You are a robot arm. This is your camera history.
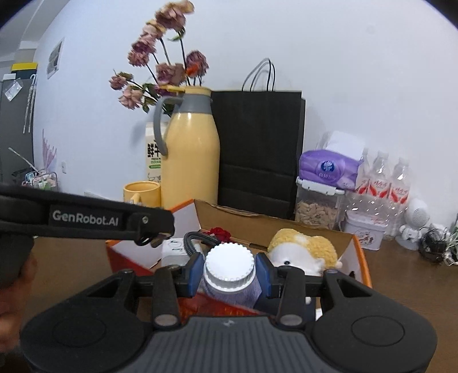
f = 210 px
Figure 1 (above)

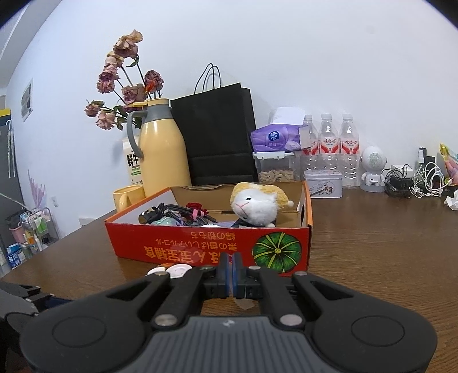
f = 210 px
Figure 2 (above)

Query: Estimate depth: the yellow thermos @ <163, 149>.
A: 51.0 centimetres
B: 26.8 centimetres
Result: A
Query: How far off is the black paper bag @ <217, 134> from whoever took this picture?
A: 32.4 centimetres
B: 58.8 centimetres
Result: B
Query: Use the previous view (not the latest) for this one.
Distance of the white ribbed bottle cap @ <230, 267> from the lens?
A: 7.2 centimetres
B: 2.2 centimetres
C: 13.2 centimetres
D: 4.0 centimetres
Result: C
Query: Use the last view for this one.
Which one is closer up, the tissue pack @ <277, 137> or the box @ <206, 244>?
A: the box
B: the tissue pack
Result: A
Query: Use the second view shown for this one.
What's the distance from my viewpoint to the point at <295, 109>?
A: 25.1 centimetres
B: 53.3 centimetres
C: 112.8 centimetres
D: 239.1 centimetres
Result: B
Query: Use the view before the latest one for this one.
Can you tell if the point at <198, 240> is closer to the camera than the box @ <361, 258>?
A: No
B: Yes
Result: A
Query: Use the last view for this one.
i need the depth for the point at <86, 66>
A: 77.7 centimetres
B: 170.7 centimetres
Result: A
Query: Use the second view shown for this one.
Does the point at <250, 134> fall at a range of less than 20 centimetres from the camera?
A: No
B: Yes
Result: A
